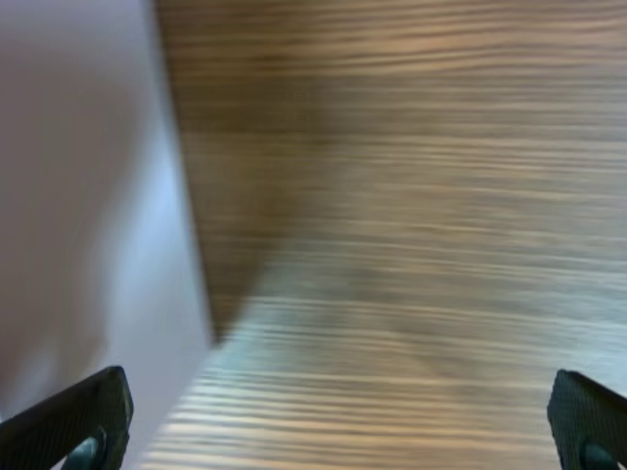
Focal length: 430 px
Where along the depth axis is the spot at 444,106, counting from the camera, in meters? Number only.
0.138
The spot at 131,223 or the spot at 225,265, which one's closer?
spot at 131,223
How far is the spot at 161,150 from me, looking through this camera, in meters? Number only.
0.157
